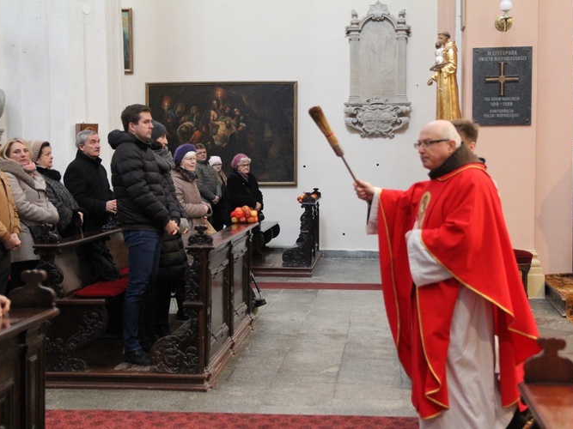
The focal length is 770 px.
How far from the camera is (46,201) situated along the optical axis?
20.3 feet

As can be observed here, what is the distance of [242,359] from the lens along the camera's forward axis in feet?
20.2

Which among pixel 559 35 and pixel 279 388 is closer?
pixel 279 388

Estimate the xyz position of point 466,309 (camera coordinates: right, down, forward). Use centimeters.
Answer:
(87, 46, 373)

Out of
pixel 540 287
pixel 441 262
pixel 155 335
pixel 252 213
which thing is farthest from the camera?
pixel 540 287

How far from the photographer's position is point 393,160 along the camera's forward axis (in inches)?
497

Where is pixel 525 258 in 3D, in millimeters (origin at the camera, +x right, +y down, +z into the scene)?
(2498, 463, 8078)

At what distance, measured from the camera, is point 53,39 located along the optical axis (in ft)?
30.3

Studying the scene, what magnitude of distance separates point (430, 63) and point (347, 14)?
1589 mm

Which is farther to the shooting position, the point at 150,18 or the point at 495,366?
the point at 150,18

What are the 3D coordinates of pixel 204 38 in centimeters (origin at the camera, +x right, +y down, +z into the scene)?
(-140, -299, 1303)

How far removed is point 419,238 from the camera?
374 cm

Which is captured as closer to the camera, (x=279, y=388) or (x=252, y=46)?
(x=279, y=388)

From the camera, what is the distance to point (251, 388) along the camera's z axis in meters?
5.37

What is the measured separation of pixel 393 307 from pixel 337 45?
365 inches

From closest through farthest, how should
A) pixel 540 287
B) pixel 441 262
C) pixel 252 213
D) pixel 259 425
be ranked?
pixel 441 262
pixel 259 425
pixel 252 213
pixel 540 287

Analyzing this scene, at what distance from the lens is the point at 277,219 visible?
13.0 m

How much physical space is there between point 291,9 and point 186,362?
868 cm

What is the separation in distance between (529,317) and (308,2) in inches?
388

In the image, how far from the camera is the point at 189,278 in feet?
17.5

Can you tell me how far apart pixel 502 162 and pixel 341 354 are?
378 cm

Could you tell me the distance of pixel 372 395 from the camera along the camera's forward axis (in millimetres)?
5207

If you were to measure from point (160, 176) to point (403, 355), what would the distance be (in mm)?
2470
